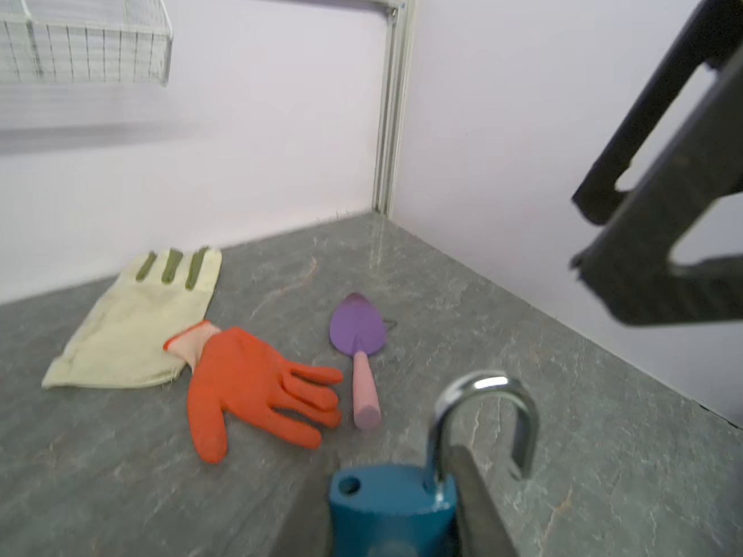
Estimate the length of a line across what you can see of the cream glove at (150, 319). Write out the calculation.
Real size ≈ 22.9 cm
Opposite edges: (101, 387), (204, 247)
Size in pixels = √((204 - 101)² + (387 - 247)²) = 174 px
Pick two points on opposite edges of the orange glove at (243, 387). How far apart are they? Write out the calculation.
Real size ≈ 15.0 cm
Opposite edges: (188, 395), (341, 373)
Size in pixels = √((341 - 188)² + (395 - 373)²) = 155 px
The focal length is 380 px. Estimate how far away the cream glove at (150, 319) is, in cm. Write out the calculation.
Depth = focal length × real size / size in pixels = 380 × 22.9 / 174 = 50.0 cm
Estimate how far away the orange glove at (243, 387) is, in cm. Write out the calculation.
Depth = focal length × real size / size in pixels = 380 × 15.0 / 155 = 36.8 cm
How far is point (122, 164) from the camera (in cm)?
53.8
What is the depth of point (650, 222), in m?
0.064
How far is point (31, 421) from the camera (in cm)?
35.1
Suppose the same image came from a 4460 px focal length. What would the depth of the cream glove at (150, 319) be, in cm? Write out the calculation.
Depth = focal length × real size / size in pixels = 4460 × 22.9 / 174 = 587.0 cm
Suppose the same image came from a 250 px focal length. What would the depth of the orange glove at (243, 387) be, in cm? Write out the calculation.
Depth = focal length × real size / size in pixels = 250 × 15.0 / 155 = 24.2 cm
